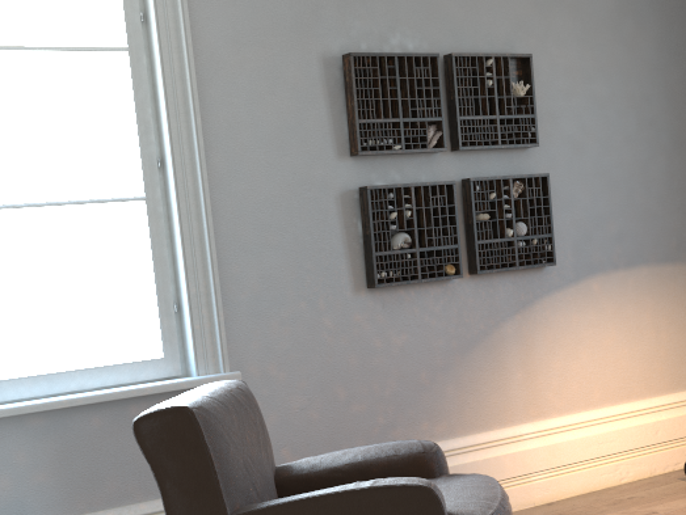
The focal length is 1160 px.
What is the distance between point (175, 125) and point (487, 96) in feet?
4.98

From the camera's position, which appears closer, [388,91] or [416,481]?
[416,481]

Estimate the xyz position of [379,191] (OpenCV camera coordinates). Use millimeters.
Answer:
(146, -266, 4795)

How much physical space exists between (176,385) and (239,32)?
4.62ft

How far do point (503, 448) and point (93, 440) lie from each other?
1.91 m

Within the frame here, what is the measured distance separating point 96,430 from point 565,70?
2.84 m

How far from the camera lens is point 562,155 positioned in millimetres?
5496

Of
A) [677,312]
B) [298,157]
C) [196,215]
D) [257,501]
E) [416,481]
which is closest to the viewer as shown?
[416,481]

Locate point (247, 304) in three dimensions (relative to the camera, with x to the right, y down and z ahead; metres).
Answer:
(-0.37, 0.18, 4.45)

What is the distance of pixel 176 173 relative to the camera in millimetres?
4303

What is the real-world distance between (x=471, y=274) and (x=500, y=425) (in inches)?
26.4

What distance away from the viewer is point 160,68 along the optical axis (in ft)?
14.1

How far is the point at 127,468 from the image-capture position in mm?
4094

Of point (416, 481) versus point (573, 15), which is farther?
point (573, 15)

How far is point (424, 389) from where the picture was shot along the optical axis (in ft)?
16.1

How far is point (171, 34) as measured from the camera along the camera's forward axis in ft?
14.2

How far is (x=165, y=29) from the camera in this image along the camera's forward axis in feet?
14.2

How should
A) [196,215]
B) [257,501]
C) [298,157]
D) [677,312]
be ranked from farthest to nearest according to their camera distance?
[677,312] → [298,157] → [196,215] → [257,501]

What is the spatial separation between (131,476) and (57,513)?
0.31 meters

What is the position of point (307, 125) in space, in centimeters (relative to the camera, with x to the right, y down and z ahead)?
(-14, -53, 469)

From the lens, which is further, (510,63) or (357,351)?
(510,63)

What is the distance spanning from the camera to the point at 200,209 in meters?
4.34

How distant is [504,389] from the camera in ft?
17.0
